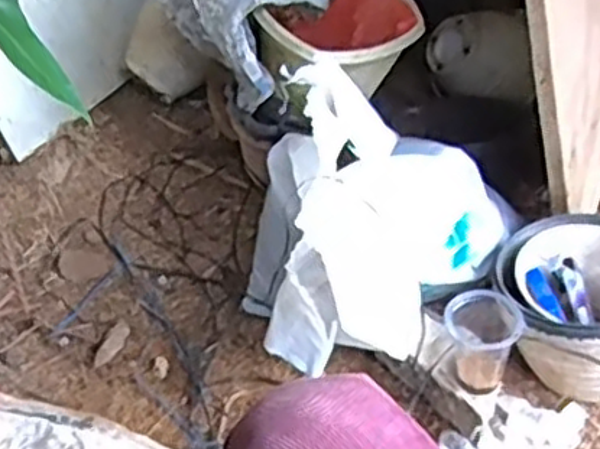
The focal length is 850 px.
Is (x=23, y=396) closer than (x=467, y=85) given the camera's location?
Yes

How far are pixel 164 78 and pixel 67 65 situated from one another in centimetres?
17.5

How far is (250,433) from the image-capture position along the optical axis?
44.4 cm

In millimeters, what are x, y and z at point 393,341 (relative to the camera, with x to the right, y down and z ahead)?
(96, 120, 901)

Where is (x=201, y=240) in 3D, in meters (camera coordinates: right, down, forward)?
(-0.147, 0.024, 1.278)

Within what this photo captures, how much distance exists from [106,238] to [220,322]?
26.4 centimetres

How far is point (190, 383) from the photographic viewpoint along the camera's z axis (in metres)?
1.050

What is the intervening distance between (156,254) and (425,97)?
0.520 metres

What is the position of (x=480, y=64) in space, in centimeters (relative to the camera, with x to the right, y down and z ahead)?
(27.4, -24.4, 131.2)

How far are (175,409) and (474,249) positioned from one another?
1.302 ft

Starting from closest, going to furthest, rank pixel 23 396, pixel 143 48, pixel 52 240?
pixel 23 396
pixel 52 240
pixel 143 48

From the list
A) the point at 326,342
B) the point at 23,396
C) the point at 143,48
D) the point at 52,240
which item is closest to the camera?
the point at 326,342

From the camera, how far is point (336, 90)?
2.876ft

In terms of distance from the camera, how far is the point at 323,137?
86.3cm

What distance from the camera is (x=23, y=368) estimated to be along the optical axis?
1108 millimetres

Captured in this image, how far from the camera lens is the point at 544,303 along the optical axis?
3.043 feet

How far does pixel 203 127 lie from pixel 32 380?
22.71 inches

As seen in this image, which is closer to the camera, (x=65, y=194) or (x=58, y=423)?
(x=58, y=423)

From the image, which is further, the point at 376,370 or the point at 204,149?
the point at 204,149

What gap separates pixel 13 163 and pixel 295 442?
110.9 cm

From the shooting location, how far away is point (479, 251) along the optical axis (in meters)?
0.988

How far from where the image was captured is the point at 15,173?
4.544ft

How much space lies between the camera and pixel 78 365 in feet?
3.623
